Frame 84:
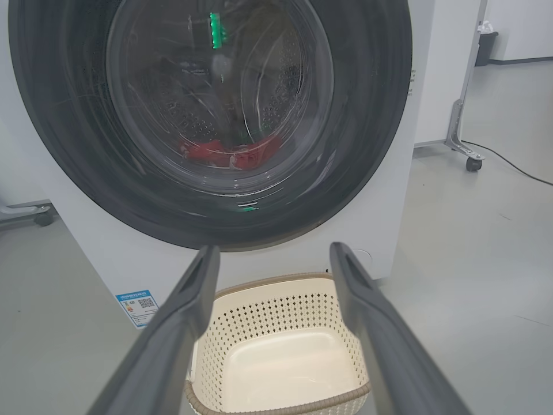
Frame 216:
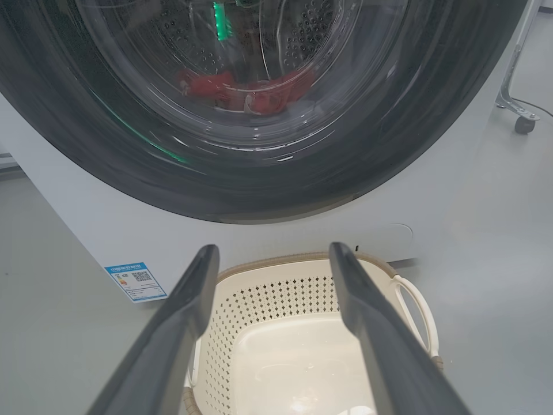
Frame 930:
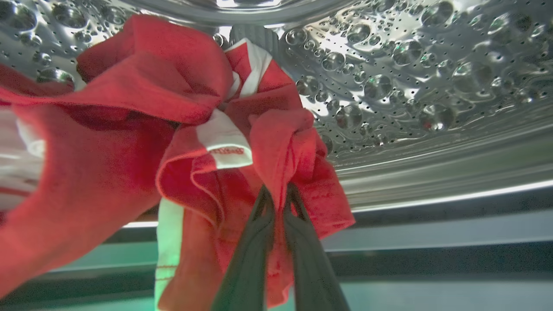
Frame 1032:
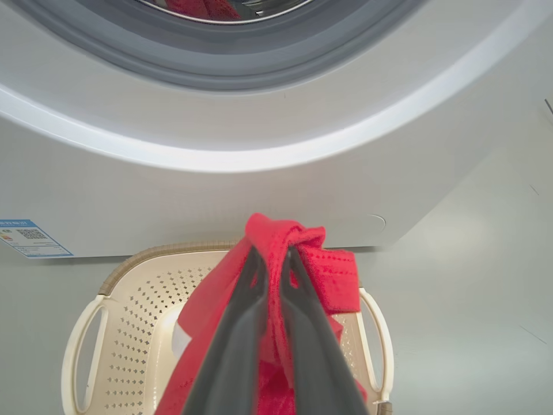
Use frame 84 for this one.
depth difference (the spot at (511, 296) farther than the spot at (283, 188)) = 16.6 cm
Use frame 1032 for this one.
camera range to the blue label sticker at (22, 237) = 33.1 cm
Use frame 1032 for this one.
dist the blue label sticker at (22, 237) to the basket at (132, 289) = 16.7 cm
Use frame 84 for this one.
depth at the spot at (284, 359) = 51.9 cm
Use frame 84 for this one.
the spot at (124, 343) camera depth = 57.4 cm
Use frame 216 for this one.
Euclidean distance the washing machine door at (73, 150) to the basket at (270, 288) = 31.6 cm
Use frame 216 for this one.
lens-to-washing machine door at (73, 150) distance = 27.3 cm
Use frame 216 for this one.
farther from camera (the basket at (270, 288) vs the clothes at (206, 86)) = The basket
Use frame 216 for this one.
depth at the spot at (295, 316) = 47.9 cm
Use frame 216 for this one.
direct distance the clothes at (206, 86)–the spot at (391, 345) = 36.9 cm
